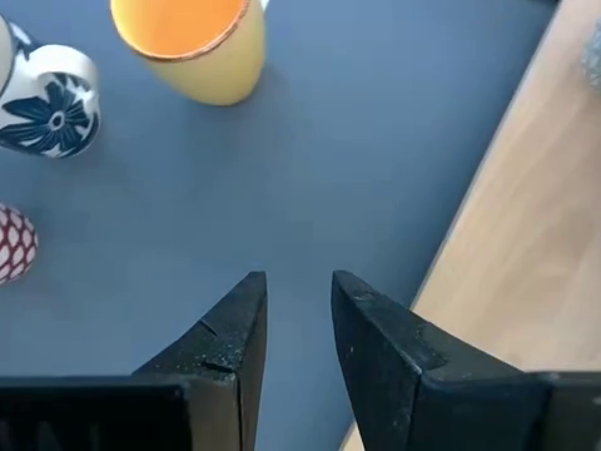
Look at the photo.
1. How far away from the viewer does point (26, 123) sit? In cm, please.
It's about 25.5 cm away.
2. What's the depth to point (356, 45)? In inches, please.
Maybe 13.0 in.
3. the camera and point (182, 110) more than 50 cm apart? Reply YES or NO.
NO
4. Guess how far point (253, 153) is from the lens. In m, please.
The depth is 0.329 m.
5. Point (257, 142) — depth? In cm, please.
Somewhere near 33.0 cm.
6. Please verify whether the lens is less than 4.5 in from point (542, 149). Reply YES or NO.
NO
